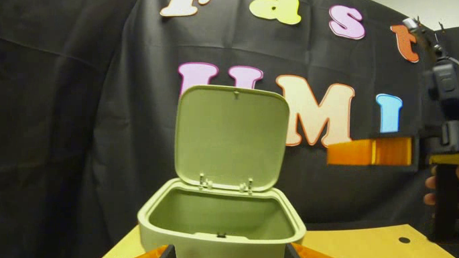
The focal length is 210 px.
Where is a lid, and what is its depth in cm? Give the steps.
Position in the image: (233, 118)
Endpoints: (175, 131), (284, 144)
Size in the image = √((284 − 175)² + (144 − 131)²) = 110 px
Real size ≈ 18.1 cm
Distance from the camera = focal length × real size ÷ size in the image = 210 × 18.1 ÷ 110 = 34.6 cm
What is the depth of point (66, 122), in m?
0.525
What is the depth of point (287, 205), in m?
0.294
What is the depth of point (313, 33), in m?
0.713
